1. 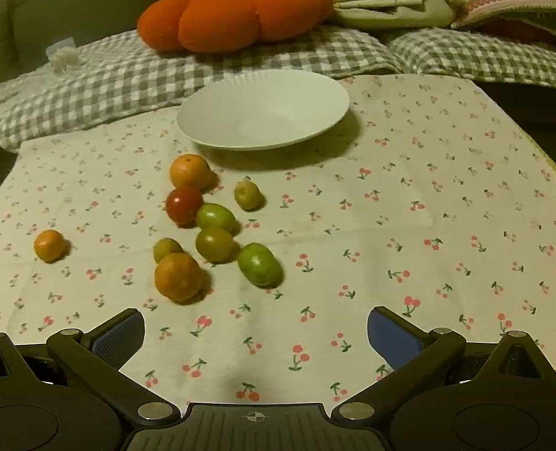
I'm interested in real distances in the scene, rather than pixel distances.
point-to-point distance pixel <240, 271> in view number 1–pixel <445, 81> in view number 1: 17.6 in
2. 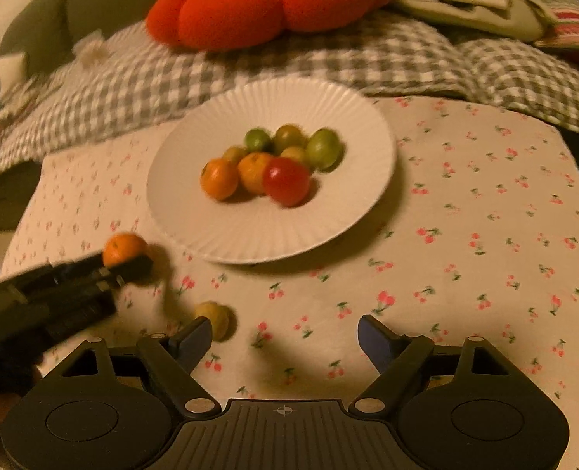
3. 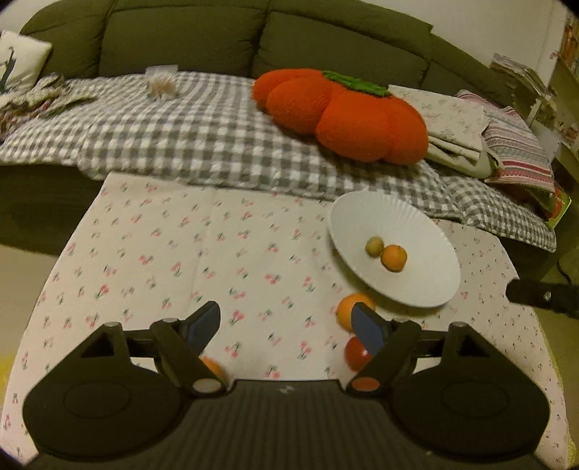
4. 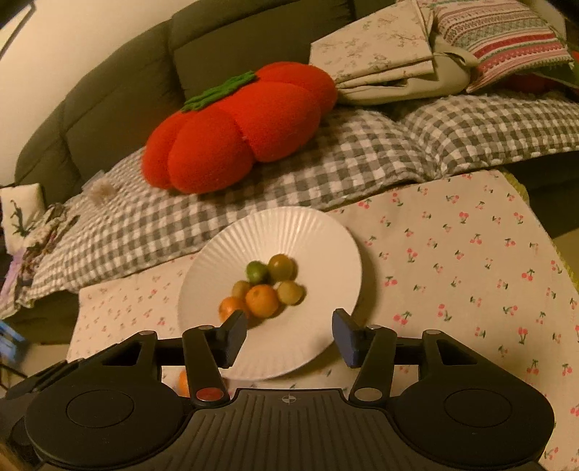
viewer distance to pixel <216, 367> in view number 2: 7.3 in
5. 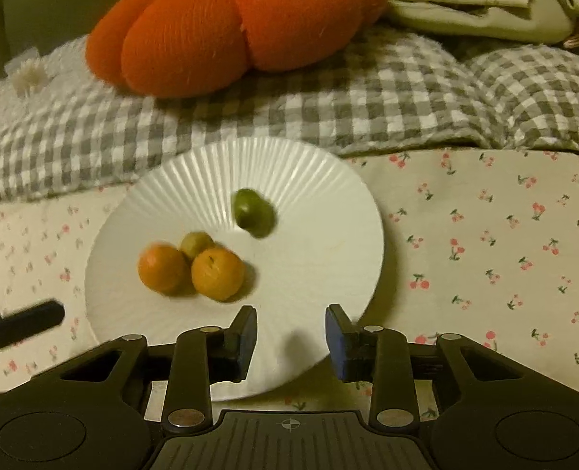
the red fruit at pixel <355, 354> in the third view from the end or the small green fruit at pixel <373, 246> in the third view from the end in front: the red fruit
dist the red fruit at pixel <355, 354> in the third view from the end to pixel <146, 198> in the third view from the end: 13.6 in
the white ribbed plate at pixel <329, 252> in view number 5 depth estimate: 9.3 in
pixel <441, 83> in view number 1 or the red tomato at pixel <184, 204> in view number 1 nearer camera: the red tomato at pixel <184, 204> in view number 1
